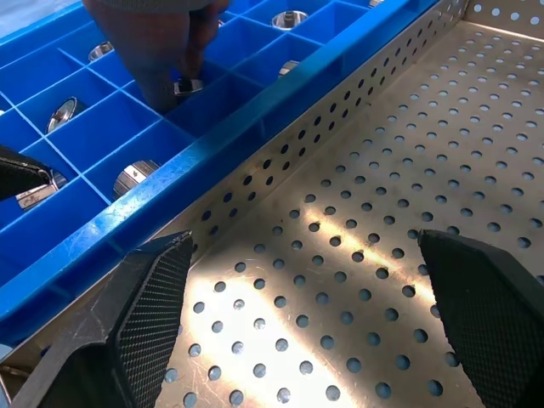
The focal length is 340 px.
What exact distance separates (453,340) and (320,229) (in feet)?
0.426

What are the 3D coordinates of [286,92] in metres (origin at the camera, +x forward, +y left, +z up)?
(0.194, -0.011, 0.064)

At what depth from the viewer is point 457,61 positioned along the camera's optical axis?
294mm

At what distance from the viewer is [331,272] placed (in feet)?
0.635

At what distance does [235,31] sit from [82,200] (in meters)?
0.187

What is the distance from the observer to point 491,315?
6.9 cm

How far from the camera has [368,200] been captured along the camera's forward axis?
22.1 centimetres

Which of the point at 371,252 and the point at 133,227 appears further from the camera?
the point at 371,252

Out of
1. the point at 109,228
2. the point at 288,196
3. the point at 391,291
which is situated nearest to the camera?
the point at 109,228

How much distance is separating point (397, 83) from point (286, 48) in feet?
0.331

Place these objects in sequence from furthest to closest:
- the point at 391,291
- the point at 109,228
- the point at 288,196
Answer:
the point at 288,196, the point at 391,291, the point at 109,228

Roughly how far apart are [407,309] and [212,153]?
13.1 cm

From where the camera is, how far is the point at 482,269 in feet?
0.239

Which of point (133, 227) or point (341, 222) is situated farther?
point (341, 222)

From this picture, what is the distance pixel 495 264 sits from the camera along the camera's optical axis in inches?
2.78

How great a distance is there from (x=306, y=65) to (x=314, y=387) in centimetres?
18.0

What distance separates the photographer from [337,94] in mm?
226

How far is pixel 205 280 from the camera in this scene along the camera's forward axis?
19.8 cm

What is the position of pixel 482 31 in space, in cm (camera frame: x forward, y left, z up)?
(31.1, -20.0, 16.1)

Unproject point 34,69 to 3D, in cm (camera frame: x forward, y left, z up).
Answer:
(27.6, 19.5, 11.2)

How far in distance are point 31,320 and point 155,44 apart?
131 mm

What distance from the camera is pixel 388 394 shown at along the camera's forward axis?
0.157 m

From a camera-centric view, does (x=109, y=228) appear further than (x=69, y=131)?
No
